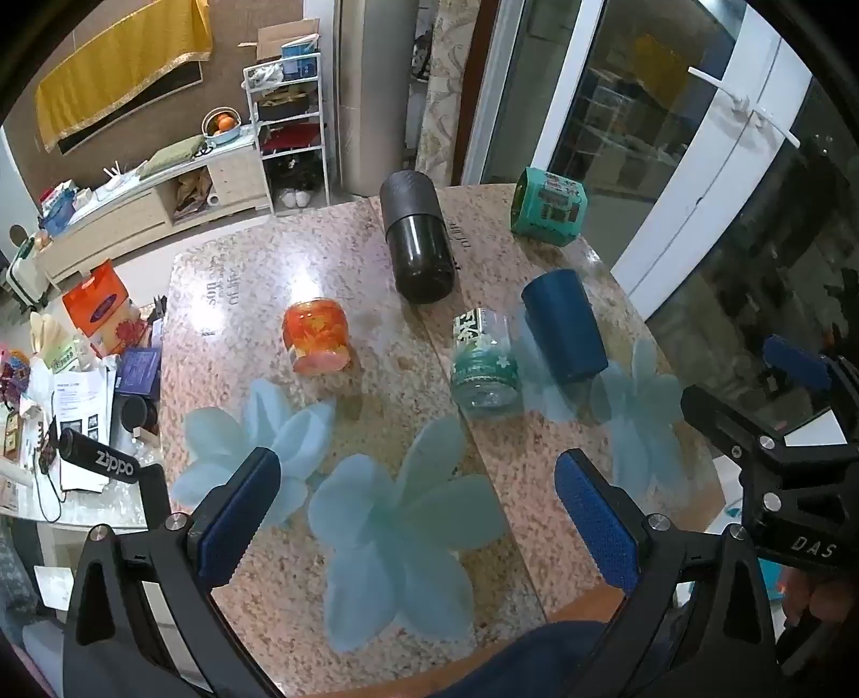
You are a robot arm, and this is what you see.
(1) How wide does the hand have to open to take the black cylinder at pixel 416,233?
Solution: 68 mm
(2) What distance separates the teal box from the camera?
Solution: 391 mm
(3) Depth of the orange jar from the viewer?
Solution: 286 mm
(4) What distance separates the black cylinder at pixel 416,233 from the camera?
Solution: 346 mm
